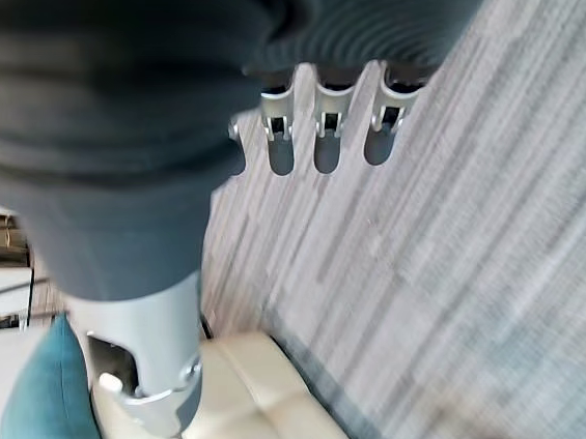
Estimate the distance between the camera and the surface at <328, 267>.
approx. 824 mm
Which is at less depth: the surface at <400, 264> or the surface at <60, 151>?
the surface at <60, 151>
Which sits in front relative to the camera, the surface at <231, 268> or the surface at <163, 390>?
the surface at <163, 390>
